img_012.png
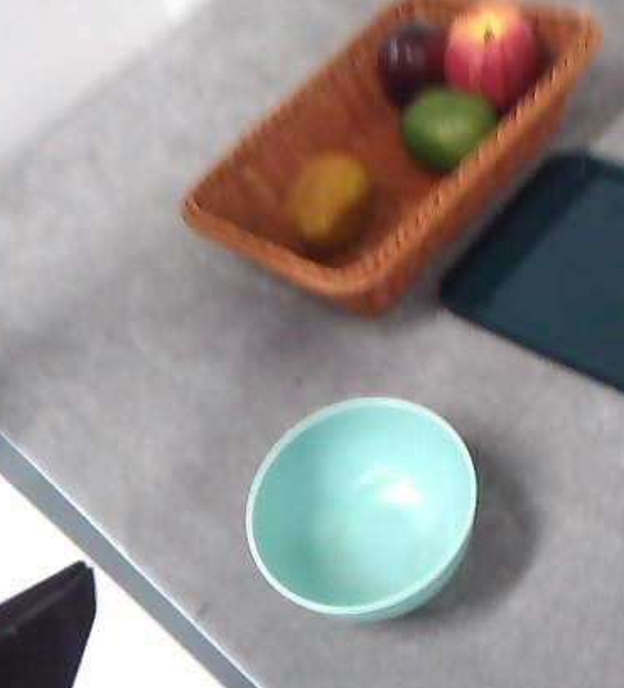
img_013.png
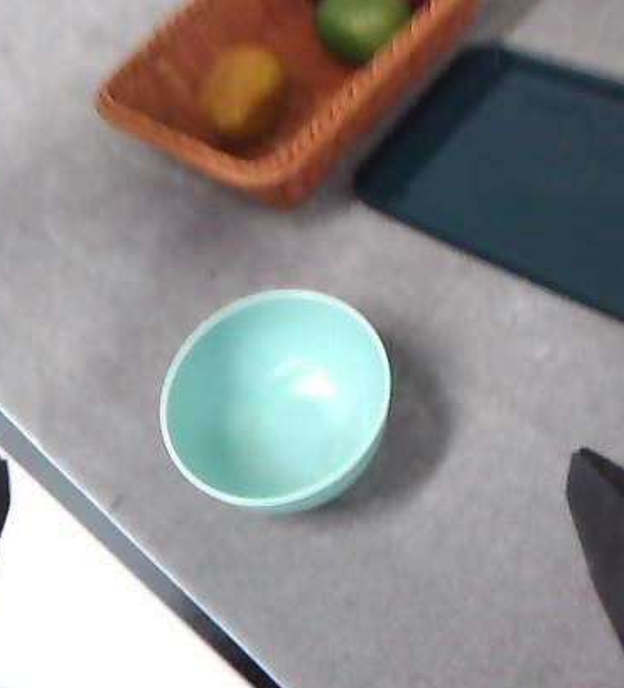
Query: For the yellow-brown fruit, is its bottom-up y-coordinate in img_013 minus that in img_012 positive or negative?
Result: positive
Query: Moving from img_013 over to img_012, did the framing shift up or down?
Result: up
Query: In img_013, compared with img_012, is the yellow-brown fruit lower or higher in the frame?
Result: higher
